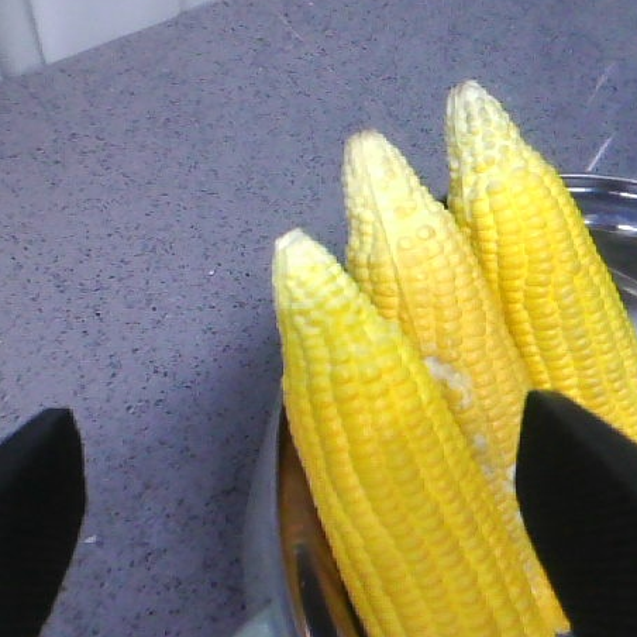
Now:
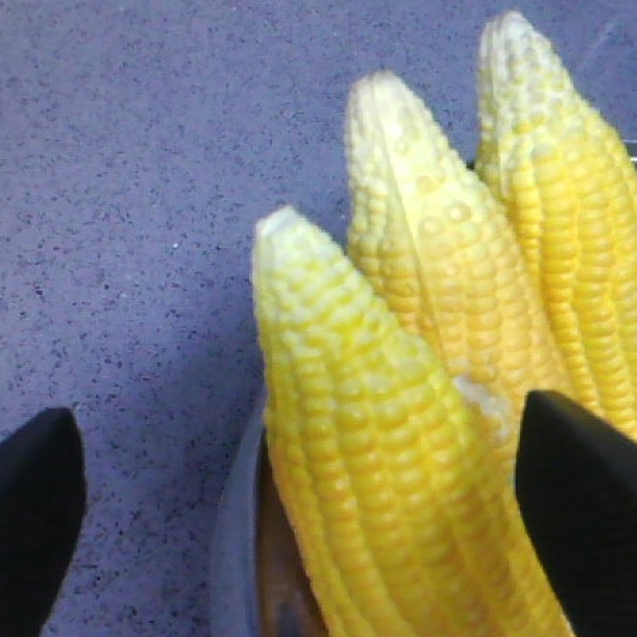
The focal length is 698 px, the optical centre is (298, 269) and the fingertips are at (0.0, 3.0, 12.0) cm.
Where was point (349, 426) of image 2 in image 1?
[340, 381]
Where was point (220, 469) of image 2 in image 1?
[250, 463]
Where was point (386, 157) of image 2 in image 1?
[372, 192]
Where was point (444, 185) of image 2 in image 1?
[415, 212]
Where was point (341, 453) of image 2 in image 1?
[335, 401]
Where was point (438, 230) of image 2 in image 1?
[411, 246]
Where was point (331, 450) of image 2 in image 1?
[329, 399]
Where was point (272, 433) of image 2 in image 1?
[287, 393]
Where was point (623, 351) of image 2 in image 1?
[566, 341]
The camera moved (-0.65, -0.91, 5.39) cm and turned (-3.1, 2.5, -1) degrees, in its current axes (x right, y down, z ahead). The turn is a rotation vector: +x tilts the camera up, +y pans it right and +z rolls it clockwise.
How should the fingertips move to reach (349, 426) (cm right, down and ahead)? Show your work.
In image 1: (340, 381)
Lens distortion: small
With the camera's turn undone = (340, 381) rotated by (3.1, -2.5, 1) degrees = (308, 343)
Shift in y = 343 - 426 = -83 px
Pixels from centre = 343 - 269 = 74 px
Depth = (focal length × move down - pixels from centre × move ahead) / shift = (698 × (-0.91) - 74 × 5.39) / (-83) = (-635.18 - 398.86) / (-83) = -1034.04 / (-83) = 12.5 cm
Right of the camera = (x - centre x) × depth / focal length = (349 - 298) × 12.5 / 698 = 0.9 cm
Down from the camera = (y - centre y) × depth / focal length = (426 - 269) × 12.5 / 698 = 2.8 cm
From the fingertips = (right, down, depth) - fingertips = (0.9, 2.8, 12.5) - (0.0, 3.0, 12.0) = (0.9, -0.2, 0.5) cm
Would closing now pinch that exact spot? yes
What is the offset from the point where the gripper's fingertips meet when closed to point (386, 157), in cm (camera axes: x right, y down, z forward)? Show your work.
In image 1: (372, 192)
Lens distortion: small
With the camera's turn undone = (372, 192) rotated by (3.1, -2.5, 1) degrees = (343, 155)
Shift in x = 343 - 386 = -43 px
Pixels from centre = 343 - 298 = 45 px
Depth = (focal length × move right - pixels from centre × move ahead) / shift = (698 × (-0.65) - 45 × 5.39) / (-43) = (-453.7 - 242.55) / (-43) = -696.25 / (-43) = 16.2 cm
Right of the camera = (x - centre x) × depth / focal length = (386 - 298) × 16.2 / 698 = 2.0 cm
Down from the camera = (y - centre y) × depth / focal length = (157 - 269) × 16.2 / 698 = -2.6 cm
From the fingertips = (right, down, depth) - fingertips = (2.0, -2.6, 16.2) - (0.0, 3.0, 12.0) = (2.0, -5.6, 4.2) cm
Would closing now pinch that exact spot? no
